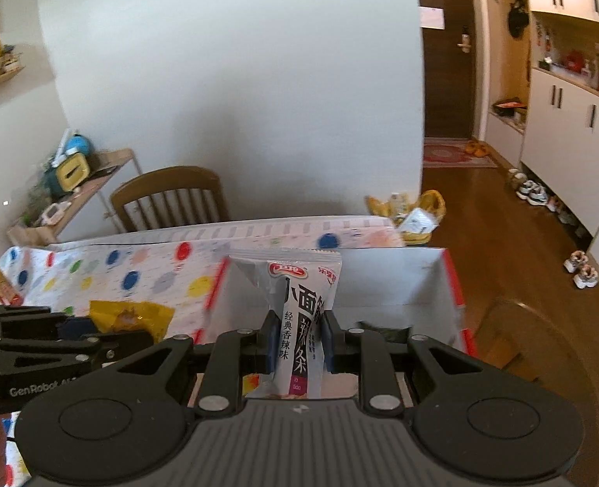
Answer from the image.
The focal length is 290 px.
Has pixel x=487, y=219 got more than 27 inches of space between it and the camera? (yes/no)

Yes

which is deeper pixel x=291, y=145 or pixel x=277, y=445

Pixel x=291, y=145

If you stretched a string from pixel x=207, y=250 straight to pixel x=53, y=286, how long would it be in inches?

18 inches

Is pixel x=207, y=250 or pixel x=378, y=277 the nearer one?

Pixel x=378, y=277

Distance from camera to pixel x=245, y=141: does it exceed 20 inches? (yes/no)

Yes

